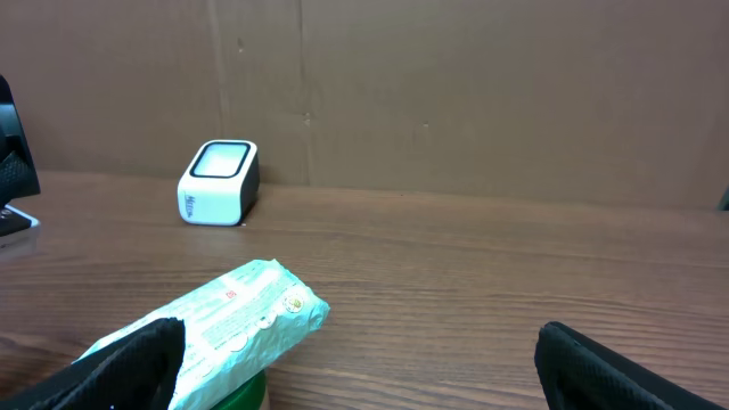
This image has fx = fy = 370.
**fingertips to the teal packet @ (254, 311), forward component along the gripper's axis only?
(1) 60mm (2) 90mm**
(2)

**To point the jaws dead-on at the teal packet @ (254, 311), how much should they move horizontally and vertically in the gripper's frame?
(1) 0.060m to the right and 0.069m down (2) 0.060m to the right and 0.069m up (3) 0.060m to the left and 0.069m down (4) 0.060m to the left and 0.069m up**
(3)

